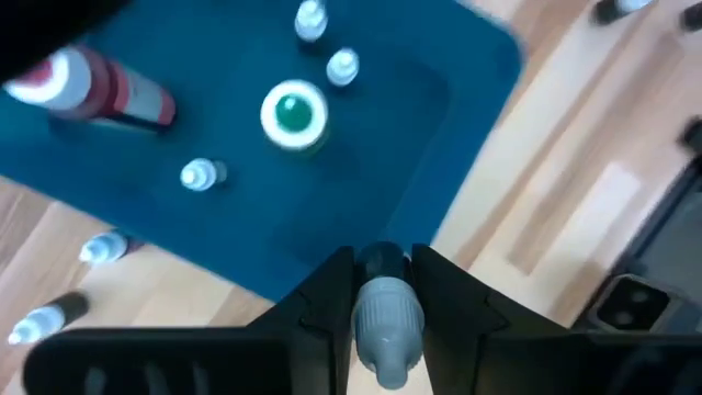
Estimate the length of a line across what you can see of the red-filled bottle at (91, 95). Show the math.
Actual size ≈ 2.9 cm
Edge pixels: (82, 119), (107, 59)
Apparent size = √((107 − 82)² + (119 − 59)²) = 65 px
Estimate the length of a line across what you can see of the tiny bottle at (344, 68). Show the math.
Actual size ≈ 1.7 cm
Edge pixels: (332, 56), (353, 77)
Apparent size = √((353 − 332)² + (77 − 56)²) = 30 px
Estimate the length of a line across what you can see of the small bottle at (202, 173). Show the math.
Actual size ≈ 1.9 cm
Edge pixels: (195, 159), (210, 188)
Apparent size = √((210 − 195)² + (188 − 159)²) = 33 px
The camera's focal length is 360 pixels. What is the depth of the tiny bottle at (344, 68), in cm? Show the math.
Distance = focal length × actual size ÷ apparent size = 360 × 1.7 ÷ 30 = 20.4 cm
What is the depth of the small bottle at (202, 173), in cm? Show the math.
Distance = focal length × actual size ÷ apparent size = 360 × 1.9 ÷ 33 = 20.7 cm
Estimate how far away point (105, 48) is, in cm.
23.0
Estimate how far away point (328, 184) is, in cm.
25.1
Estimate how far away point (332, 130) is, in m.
0.248
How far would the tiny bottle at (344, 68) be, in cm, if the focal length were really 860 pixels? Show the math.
Distance = focal length × actual size ÷ apparent size = 860 × 1.7 ÷ 30 = 48.7 cm
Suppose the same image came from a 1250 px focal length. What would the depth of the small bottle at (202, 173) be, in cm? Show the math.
Distance = focal length × actual size ÷ apparent size = 1250 × 1.9 ÷ 33 = 72.0 cm
